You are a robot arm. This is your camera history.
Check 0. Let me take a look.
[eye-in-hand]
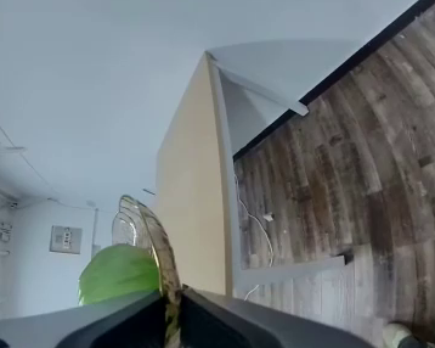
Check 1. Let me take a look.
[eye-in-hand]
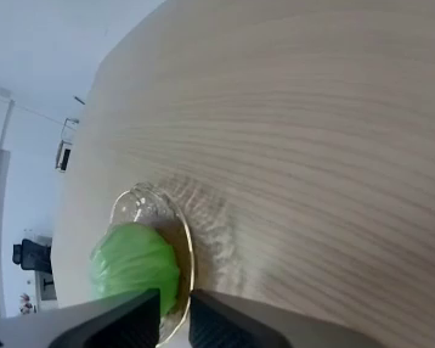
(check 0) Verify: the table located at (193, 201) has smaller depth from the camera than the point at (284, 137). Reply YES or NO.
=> YES
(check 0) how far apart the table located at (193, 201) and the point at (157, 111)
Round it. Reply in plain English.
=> In the real scene, the table located at (193, 201) and the point at (157, 111) are separated by 78cm, point to point.
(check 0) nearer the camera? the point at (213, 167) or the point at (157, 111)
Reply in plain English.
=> Between the point at (213, 167) and the point at (157, 111), the one closer to the camera is the point at (213, 167).
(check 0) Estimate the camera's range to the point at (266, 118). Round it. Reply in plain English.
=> Measured from the camera, the point at (266, 118) is 133cm away.
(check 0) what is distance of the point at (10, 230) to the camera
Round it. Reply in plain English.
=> The point at (10, 230) sits 188cm from the camera.
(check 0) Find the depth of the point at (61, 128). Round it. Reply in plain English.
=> From the lens, the point at (61, 128) is about 112cm away.
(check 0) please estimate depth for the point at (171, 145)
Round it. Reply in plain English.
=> The point at (171, 145) sits 116cm from the camera.
